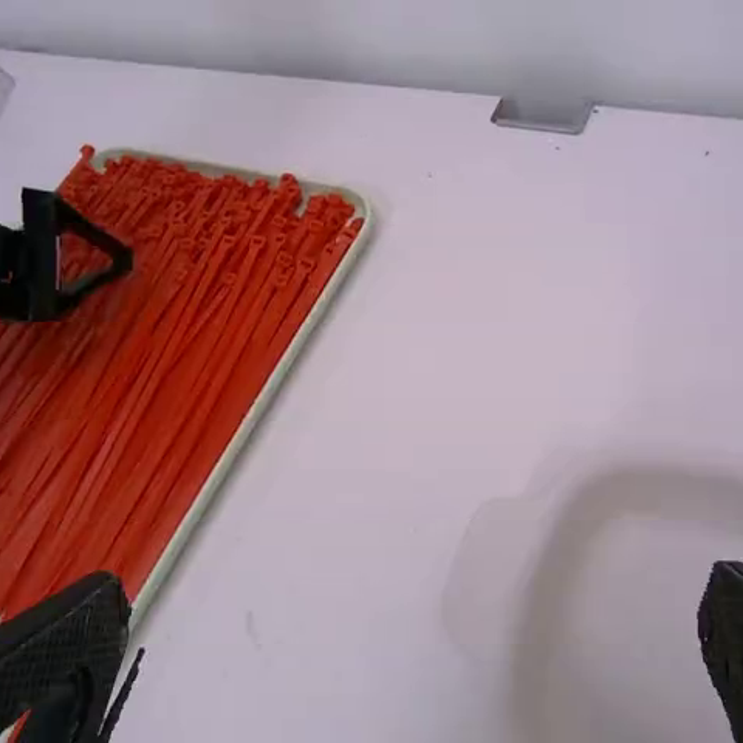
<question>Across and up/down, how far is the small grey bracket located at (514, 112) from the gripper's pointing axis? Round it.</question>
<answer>Right 7 cm / up 6 cm.</answer>
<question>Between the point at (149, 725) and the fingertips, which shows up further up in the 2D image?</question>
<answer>The fingertips.</answer>
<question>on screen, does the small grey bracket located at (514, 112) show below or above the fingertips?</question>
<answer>Above.</answer>
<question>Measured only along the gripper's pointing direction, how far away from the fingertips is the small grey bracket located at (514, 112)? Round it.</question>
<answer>39 cm.</answer>
